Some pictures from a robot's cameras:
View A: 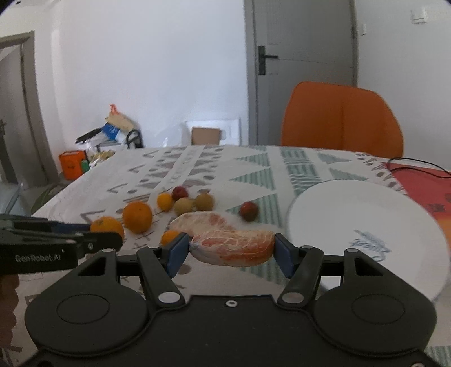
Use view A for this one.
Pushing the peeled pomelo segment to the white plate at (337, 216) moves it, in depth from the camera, farther
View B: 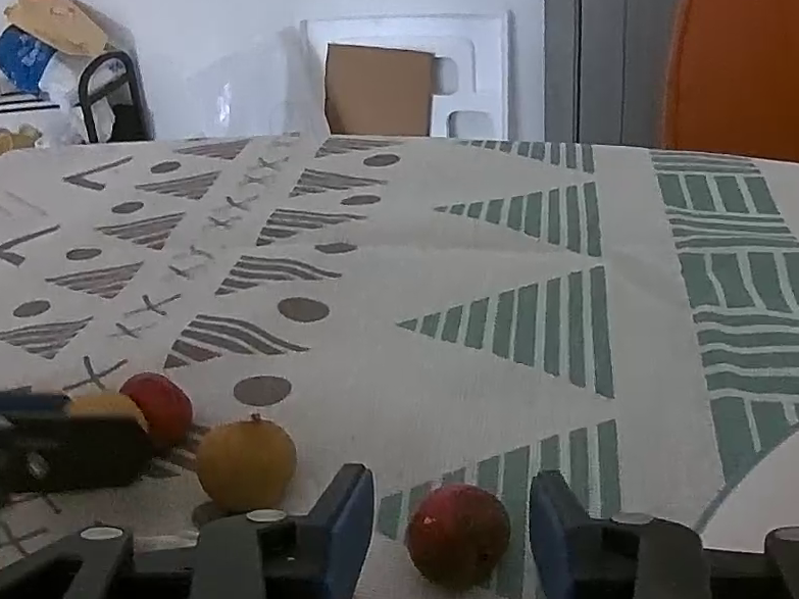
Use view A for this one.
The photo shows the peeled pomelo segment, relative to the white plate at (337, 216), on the left.
